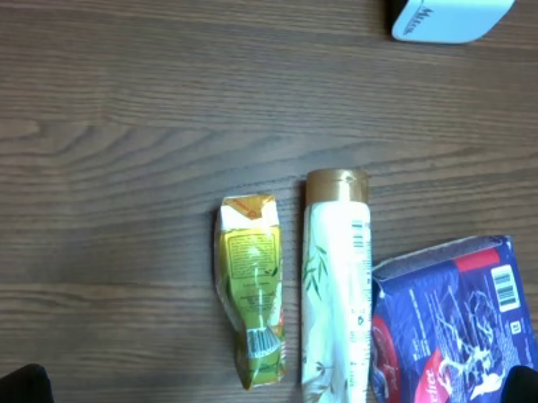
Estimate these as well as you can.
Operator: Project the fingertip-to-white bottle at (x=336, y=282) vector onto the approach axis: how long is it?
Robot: About 19.1 centimeters along the axis.
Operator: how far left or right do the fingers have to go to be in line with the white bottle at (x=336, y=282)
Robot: About 4.9 centimeters to the right, I think.
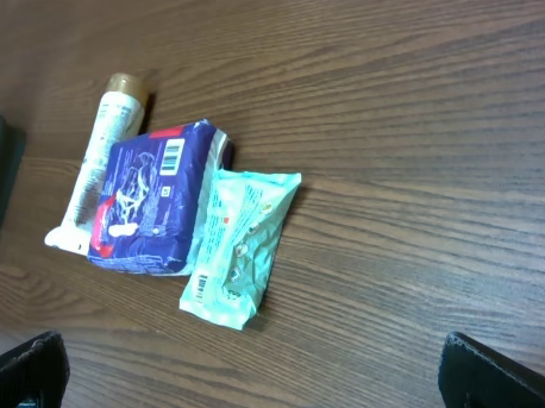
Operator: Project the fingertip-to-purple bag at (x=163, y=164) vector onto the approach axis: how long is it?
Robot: About 24.3 centimeters along the axis.
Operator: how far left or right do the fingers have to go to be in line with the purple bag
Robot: About 7.6 centimeters to the left, I think.
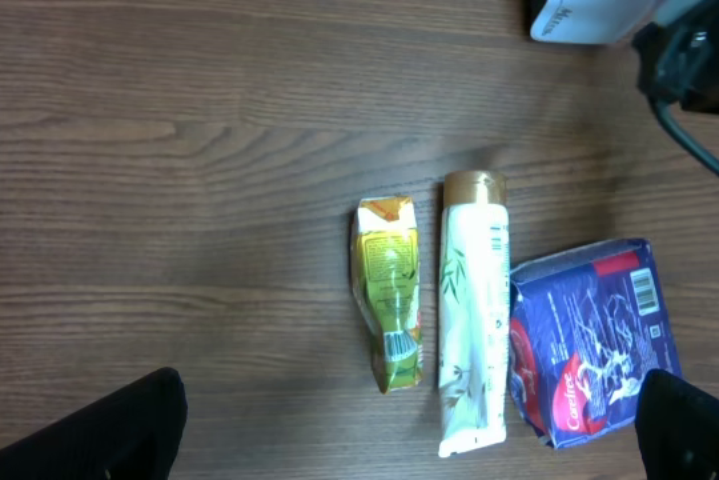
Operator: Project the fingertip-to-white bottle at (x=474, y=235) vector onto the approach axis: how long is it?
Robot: About 20.8 centimeters along the axis.
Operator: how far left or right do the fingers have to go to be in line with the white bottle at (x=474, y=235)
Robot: About 5.1 centimeters to the right, I think.
